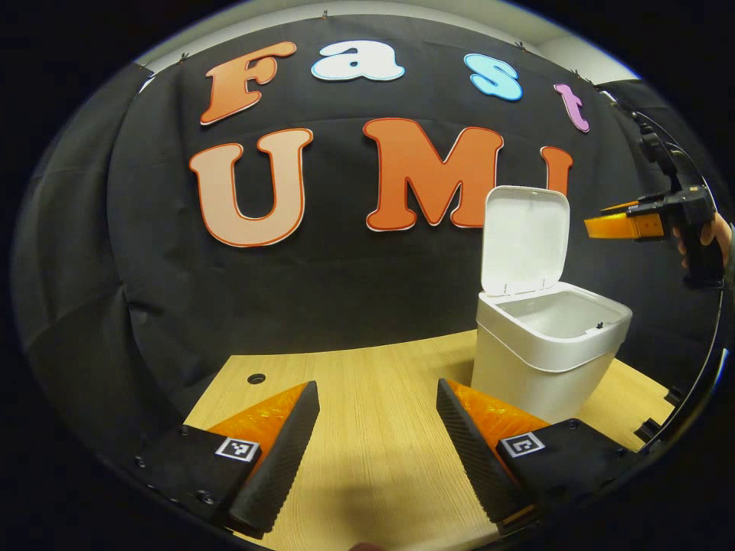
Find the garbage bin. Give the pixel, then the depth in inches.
548,349, 7.9 inches
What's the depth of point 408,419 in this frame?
18.2 inches.
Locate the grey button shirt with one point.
The camera can't see the grey button shirt from here.
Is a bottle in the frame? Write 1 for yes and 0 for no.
0
